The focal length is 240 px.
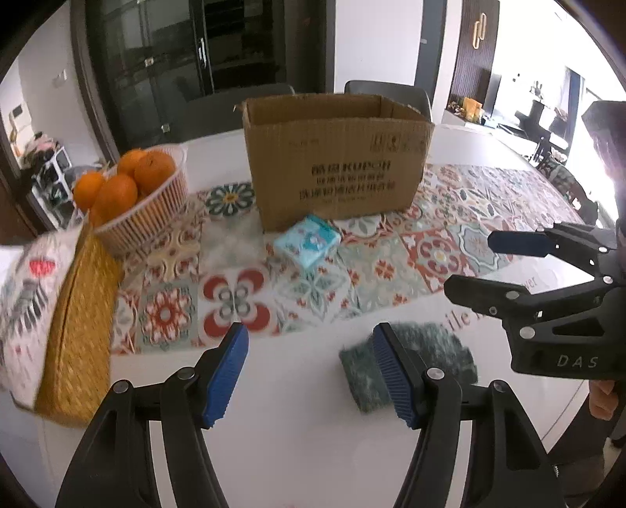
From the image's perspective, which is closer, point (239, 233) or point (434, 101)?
point (239, 233)

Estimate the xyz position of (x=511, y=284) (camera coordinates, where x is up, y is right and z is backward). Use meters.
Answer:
(-0.009, 0.101, -0.089)

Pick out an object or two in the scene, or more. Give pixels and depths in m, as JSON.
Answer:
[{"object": "blue tissue pack", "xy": [307, 240], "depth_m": 0.283}, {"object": "white table", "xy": [297, 449], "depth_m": 0.174}, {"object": "blurred green cloth", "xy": [430, 351], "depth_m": 0.194}]

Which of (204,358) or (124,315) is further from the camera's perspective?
(124,315)

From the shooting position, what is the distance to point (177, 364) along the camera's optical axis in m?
0.219

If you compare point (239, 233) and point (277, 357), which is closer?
point (277, 357)

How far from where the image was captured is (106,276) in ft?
0.812

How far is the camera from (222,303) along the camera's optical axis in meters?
0.266

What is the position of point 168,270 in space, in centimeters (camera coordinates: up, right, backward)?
(-0.7, -19.8, -29.4)

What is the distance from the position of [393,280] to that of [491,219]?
28.0 cm

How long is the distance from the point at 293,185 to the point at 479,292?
0.230 m

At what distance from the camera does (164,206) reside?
0.314 m

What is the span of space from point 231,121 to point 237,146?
0.144 metres

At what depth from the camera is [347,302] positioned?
267 millimetres

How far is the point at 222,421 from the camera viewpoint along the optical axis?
0.187m

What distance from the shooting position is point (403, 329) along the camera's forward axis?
21.2cm

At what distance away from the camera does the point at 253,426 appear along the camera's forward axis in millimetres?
186

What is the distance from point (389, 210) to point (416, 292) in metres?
0.139
